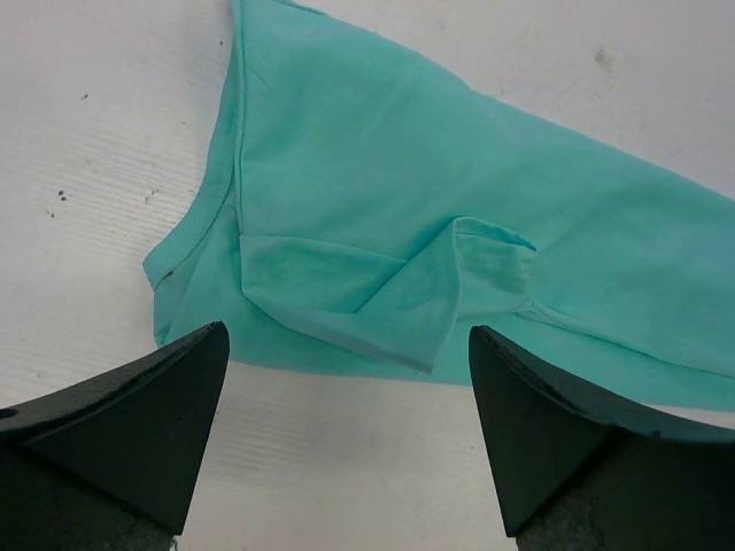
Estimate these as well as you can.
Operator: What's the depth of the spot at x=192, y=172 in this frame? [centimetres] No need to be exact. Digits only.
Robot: 24
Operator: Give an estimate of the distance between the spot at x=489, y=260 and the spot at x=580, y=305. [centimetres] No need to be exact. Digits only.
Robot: 9
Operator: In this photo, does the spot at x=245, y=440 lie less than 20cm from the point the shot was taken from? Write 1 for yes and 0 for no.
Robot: 0
